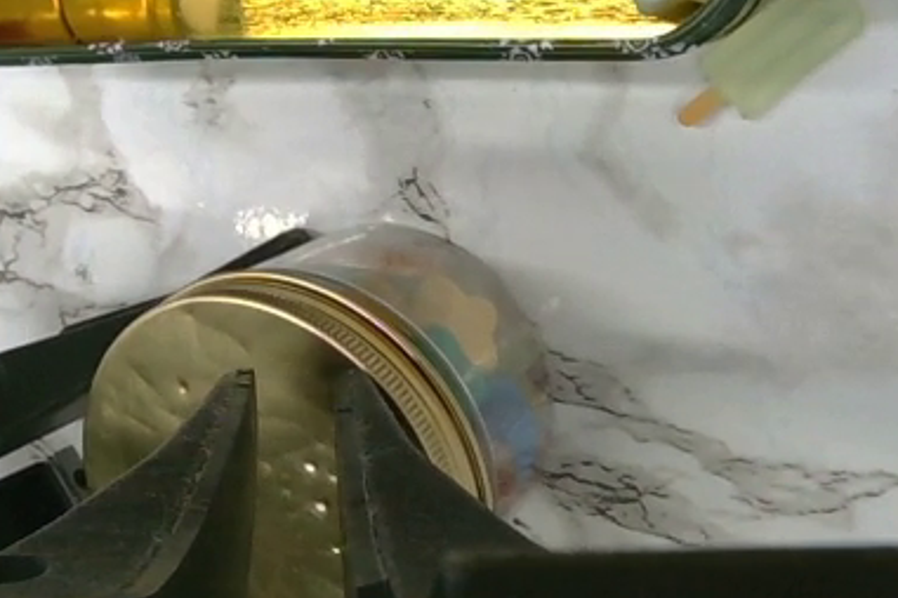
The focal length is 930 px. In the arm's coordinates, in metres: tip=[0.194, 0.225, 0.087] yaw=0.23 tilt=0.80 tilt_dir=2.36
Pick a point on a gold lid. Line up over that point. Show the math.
Gold lid: at (284, 328)
Going straight down, the gripper lands at: (320, 383)
Error right in the image ~ -0.007 m
Error up in the image ~ 0.009 m
Image right, in the arm's axes = (cos(yaw), sin(yaw)) = (cos(0.23), sin(0.23)) = (0.974, 0.228)
Image up, in the arm's axes = (-sin(yaw), cos(yaw)) = (-0.228, 0.974)
Move = error right * image right + error up * image up = -0.007 * (0.974, 0.228) + 0.009 * (-0.228, 0.974) = (-0.009, 0.007) m
New position = tip + move = (0.194, 0.225) + (-0.009, 0.007) = (0.185, 0.232) m
Distance to move = sqrt((-0.009)**2 + 0.007**2) = 0.011 m
Lined up before moving (within 0.02 m)? 0.011 < 0.02, so yes
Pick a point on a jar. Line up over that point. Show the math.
Jar: at (383, 300)
Going straight down, the gripper lands at: (320, 383)
Error right in the image ~ 0.005 m
Error up in the image ~ 0.011 m
Image right, in the arm's axes = (cos(yaw), sin(yaw)) = (cos(0.23), sin(0.23)) = (0.974, 0.228)
Image up, in the arm's axes = (-sin(yaw), cos(yaw)) = (-0.228, 0.974)
Move = error right * image right + error up * image up = 0.005 * (0.974, 0.228) + 0.011 * (-0.228, 0.974) = (0.002, 0.012) m
New position = tip + move = (0.194, 0.225) + (0.002, 0.012) = (0.196, 0.237) m
Distance to move = sqrt(0.002**2 + 0.012**2) = 0.012 m
Lined up before moving (within 0.02 m)? 0.012 < 0.02, so yes
